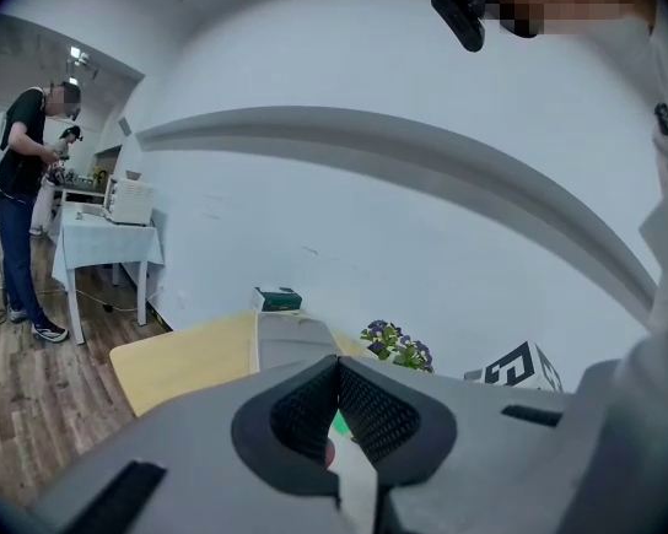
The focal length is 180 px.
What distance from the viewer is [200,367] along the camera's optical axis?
0.30 metres

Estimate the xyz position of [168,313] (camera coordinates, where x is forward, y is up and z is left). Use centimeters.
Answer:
(106.3, -34.0, 120.2)

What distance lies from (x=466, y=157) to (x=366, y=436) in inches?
29.24

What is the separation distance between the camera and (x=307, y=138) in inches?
27.31

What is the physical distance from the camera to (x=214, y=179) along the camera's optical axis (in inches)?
33.80

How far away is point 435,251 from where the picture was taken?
0.59 meters

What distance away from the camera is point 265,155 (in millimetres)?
756

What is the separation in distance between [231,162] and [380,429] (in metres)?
1.12

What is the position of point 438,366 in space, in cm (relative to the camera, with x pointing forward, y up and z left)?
(60.1, -37.9, -40.0)

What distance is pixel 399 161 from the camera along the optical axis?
1.974 feet

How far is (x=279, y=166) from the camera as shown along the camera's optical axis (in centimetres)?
73.9

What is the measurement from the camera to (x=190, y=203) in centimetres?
92.5

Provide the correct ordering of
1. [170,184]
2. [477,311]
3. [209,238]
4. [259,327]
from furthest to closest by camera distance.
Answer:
[170,184], [209,238], [477,311], [259,327]

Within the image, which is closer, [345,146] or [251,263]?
[345,146]

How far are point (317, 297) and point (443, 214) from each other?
55.8cm

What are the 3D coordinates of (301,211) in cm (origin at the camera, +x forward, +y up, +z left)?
(72.0, 22.2, 13.0)

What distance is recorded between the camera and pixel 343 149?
2.151 ft

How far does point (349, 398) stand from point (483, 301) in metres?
0.70

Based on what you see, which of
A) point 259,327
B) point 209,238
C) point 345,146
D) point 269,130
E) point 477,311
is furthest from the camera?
point 209,238

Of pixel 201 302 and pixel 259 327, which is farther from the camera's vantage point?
pixel 201 302

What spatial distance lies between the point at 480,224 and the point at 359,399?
70.9cm

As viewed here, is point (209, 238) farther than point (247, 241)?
Yes

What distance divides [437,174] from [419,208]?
0.468 ft
